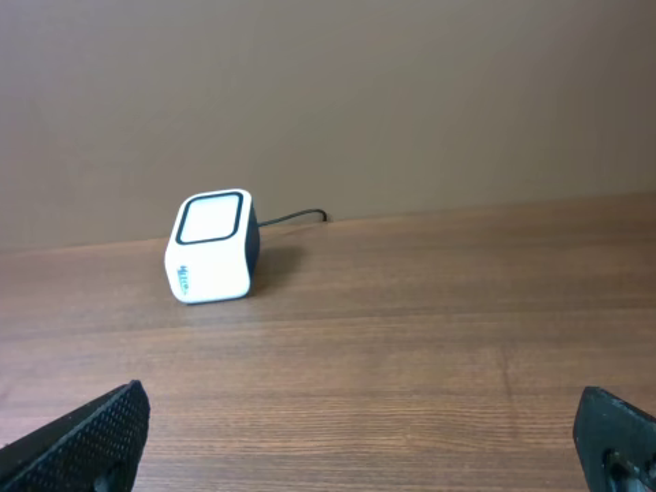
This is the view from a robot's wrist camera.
Query: Check which of the point at x=591, y=315 and the point at x=118, y=82 is farther from the camera.
Result: point at x=118, y=82
Query: Does the point at x=488, y=372 appear closer to the camera than the point at x=440, y=305 in this picture?
Result: yes
Query: Depth check: is the point at x=585, y=447 in front of the point at x=398, y=38 from the camera's point of view?
Result: yes
Query: depth from camera for the point at x=308, y=34
Answer in centimetres. Number only.
Result: 54
Query: How far off is the point at x=585, y=447 from the point at x=308, y=34, in centimetres? Number only.
Result: 54
